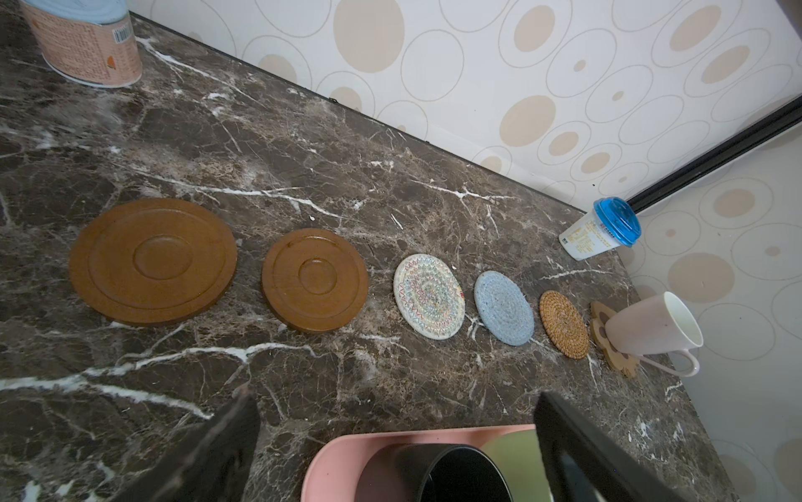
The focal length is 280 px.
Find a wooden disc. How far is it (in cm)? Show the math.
Pixel: (154, 253)
Edge pixels: (145, 199), (160, 323)
Apparent span = √((160 − 145)² + (323 − 199)²) = 125 px
True span ≈ 10.7 cm
Depth = focal length × true span / apparent span = 280 × 10.7 / 125 = 24.0 cm
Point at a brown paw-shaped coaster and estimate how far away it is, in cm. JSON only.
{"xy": [622, 361], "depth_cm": 48.6}
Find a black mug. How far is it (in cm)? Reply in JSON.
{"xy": [427, 471], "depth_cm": 17.2}
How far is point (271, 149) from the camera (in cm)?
35.3
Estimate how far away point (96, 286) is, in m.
0.208
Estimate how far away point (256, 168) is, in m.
0.330
